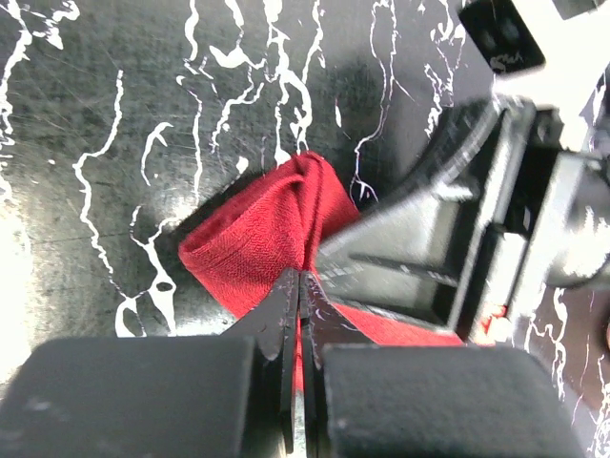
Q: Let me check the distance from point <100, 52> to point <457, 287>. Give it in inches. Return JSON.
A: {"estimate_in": 6.8}
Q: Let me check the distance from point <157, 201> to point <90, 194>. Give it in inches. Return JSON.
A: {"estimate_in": 1.0}
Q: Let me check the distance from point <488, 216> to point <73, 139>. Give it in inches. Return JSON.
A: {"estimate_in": 6.5}
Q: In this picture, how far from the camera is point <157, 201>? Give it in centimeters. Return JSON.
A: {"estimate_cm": 16.0}
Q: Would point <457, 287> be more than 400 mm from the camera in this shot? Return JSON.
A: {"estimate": false}
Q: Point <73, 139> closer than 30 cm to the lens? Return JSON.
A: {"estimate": true}
